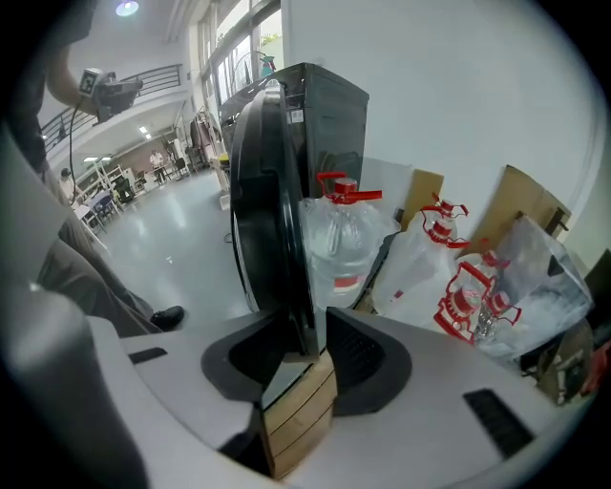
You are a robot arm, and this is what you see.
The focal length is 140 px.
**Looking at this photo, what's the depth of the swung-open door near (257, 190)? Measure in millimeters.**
About 86 mm.

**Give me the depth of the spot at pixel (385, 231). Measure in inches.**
16.1 in from the camera.

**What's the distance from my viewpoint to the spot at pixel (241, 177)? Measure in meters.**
Approximately 0.085 m.

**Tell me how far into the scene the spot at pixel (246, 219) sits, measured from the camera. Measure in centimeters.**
Close to 9.1 cm.

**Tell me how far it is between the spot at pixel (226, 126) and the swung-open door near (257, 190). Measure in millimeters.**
~810 mm

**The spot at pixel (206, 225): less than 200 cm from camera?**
yes

